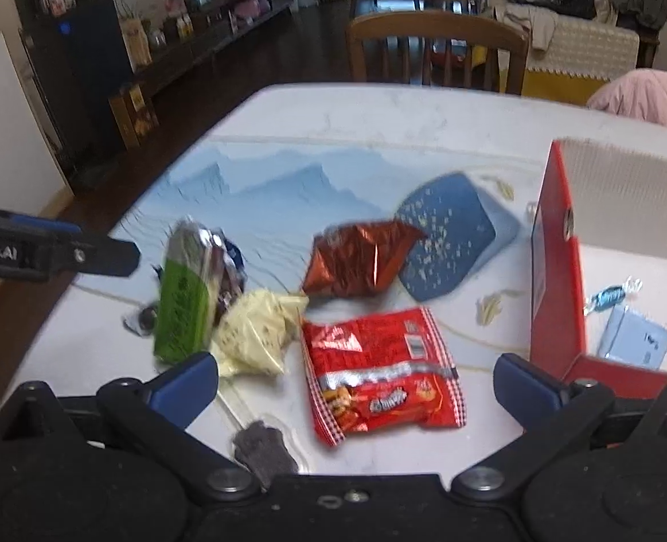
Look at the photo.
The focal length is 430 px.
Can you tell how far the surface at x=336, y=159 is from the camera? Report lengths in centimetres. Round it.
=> About 50 centimetres from the camera.
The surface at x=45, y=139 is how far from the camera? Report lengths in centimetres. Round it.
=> Looks like 164 centimetres.
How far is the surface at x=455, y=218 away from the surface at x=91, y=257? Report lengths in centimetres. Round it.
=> 33 centimetres
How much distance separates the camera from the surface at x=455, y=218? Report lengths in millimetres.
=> Roughly 407 millimetres.
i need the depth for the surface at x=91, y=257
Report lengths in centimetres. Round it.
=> The depth is 18 centimetres.
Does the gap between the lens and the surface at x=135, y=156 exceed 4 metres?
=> No.
